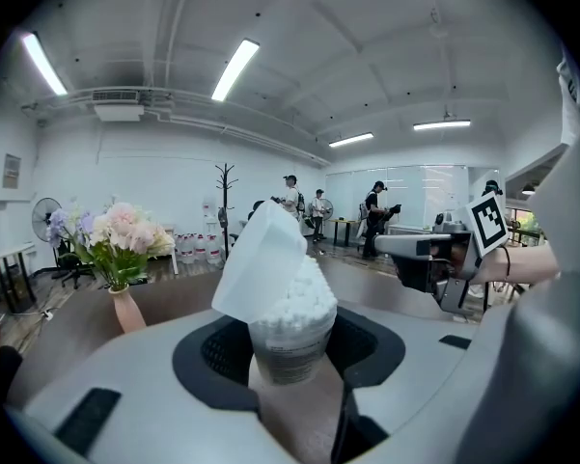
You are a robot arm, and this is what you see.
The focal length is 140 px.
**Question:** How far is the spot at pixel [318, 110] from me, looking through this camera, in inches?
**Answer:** 116.8

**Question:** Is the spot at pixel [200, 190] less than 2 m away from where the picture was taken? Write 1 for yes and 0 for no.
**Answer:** 0

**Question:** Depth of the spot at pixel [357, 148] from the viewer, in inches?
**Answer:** 153.4

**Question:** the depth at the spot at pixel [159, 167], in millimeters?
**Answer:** 1991

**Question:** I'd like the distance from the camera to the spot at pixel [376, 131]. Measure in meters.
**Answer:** 3.361

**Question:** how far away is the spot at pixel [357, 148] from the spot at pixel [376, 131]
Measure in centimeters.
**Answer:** 75.7

